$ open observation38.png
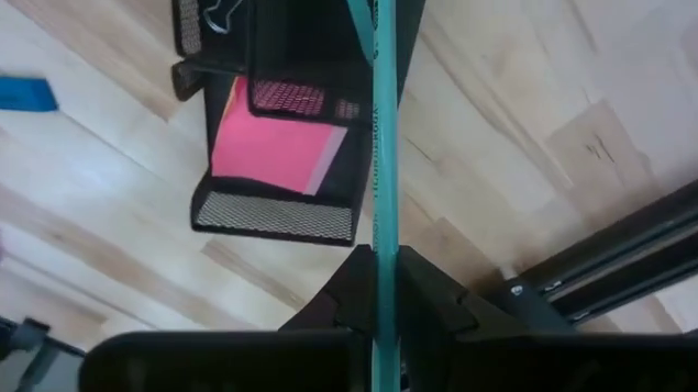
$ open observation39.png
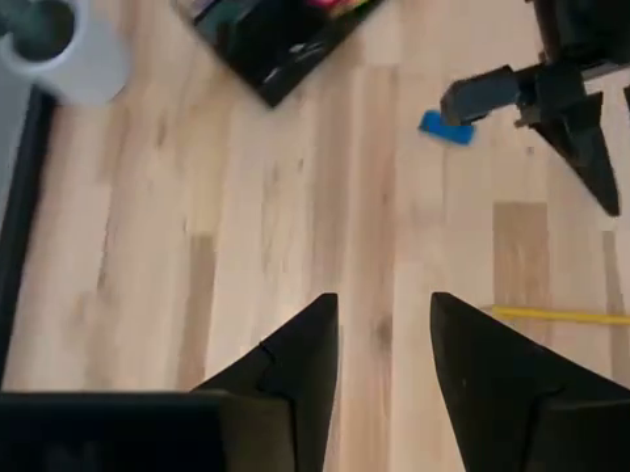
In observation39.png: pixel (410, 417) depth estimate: 13.8 inches.
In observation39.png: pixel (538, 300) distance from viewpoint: 13.6 inches.
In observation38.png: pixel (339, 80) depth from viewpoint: 8.0 inches.
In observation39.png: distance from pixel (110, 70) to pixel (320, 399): 19.8 inches.
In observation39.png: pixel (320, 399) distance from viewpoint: 3.1 inches.
